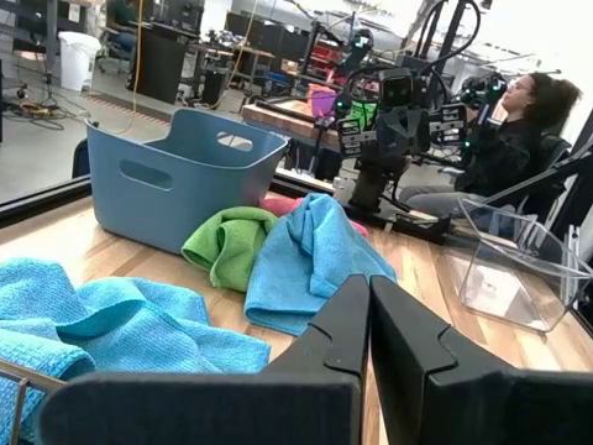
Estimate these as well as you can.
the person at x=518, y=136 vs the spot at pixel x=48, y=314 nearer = spot at pixel x=48, y=314
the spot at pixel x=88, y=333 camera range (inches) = 10.7
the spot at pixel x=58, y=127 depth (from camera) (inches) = 142.4
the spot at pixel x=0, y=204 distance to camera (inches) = 18.2
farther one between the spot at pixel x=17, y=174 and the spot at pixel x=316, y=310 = spot at pixel x=17, y=174
